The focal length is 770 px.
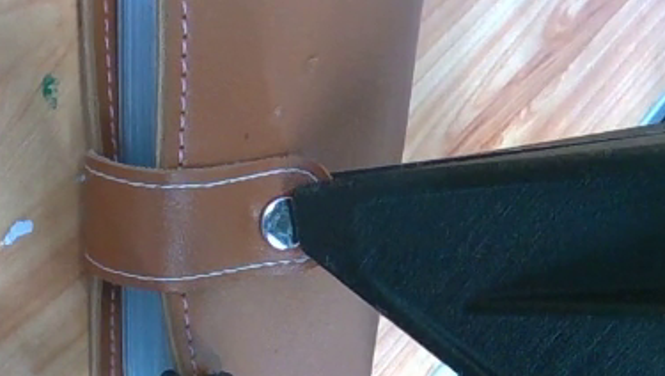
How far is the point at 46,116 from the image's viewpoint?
131 mm

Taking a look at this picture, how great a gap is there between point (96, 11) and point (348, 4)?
46 mm

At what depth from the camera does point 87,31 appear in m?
0.132

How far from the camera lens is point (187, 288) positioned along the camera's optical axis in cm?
13.3

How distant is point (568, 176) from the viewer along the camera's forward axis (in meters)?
0.121

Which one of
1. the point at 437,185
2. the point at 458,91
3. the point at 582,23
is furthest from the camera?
the point at 582,23

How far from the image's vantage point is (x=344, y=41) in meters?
0.149

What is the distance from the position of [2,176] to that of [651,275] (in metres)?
0.104

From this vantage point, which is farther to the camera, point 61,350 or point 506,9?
point 506,9

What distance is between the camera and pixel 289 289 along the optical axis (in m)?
0.154

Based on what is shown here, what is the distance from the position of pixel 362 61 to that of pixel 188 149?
1.66 inches

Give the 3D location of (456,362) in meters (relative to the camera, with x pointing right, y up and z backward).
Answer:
(0.021, -0.030, -0.132)

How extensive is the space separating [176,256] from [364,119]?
5.0cm

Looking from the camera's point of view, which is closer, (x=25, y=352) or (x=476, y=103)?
(x=25, y=352)

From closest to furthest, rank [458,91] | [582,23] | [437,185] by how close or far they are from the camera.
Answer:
1. [437,185]
2. [458,91]
3. [582,23]

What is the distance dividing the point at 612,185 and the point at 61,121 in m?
0.090

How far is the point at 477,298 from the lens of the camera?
130 millimetres

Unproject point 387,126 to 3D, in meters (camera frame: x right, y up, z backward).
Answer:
(0.010, 0.012, -0.164)

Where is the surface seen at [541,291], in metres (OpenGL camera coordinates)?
(0.032, -0.017, -0.126)

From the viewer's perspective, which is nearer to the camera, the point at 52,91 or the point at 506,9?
the point at 52,91

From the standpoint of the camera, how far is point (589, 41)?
287 millimetres

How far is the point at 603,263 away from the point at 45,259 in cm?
9.5

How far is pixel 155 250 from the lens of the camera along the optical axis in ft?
0.424
